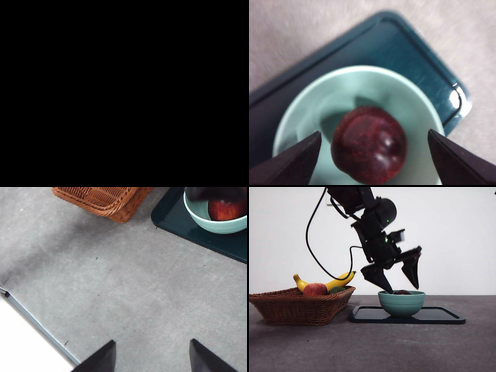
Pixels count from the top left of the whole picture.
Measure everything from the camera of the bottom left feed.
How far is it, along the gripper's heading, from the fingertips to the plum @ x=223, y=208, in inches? around 9.1 in
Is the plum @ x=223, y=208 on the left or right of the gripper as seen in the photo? right
